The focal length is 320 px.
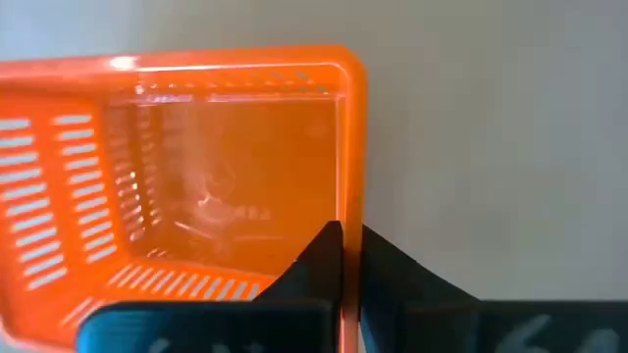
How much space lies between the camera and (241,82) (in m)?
0.142

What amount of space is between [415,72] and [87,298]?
0.200 metres

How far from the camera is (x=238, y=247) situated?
0.187m

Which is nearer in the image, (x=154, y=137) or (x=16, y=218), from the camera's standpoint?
(x=16, y=218)

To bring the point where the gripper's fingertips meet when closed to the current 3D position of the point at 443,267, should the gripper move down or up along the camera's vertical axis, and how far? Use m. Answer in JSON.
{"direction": "down", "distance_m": 0.030}

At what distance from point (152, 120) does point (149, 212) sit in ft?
0.183

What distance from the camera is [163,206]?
0.618 feet

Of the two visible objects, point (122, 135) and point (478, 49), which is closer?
point (478, 49)

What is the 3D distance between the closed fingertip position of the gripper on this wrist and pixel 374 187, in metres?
0.065

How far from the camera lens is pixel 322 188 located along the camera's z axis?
17.0 cm

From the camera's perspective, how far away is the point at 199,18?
0.519 ft

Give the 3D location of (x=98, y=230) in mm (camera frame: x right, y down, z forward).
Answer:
(-122, 29, 176)

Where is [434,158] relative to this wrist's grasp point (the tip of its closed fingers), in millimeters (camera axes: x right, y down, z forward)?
(50, -30, 52)

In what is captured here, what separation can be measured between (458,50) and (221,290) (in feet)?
0.560

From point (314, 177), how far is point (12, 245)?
143 millimetres

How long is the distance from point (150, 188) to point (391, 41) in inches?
6.12

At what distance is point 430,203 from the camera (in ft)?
0.550

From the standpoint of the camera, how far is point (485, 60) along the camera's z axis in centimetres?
14.7

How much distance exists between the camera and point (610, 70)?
0.463 feet

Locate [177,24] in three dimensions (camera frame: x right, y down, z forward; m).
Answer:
(-0.071, -0.079, 0.160)

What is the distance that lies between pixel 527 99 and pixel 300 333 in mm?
161

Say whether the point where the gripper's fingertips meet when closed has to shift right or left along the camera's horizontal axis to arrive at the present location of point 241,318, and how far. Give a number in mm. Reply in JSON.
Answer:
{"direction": "left", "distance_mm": 18}

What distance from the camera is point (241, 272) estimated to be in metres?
0.187

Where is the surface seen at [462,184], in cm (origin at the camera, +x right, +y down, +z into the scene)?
(7.5, 0.3, 16.3)
